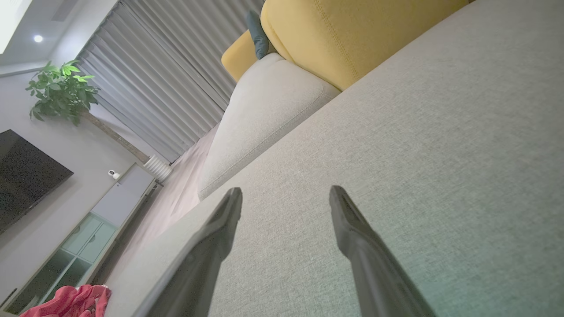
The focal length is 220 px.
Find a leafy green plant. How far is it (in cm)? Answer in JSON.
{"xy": [63, 91], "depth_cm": 254.4}
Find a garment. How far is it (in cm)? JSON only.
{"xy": [73, 303], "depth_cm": 43.7}
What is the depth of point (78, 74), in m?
2.80
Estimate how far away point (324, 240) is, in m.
0.19
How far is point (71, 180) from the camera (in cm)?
241.8
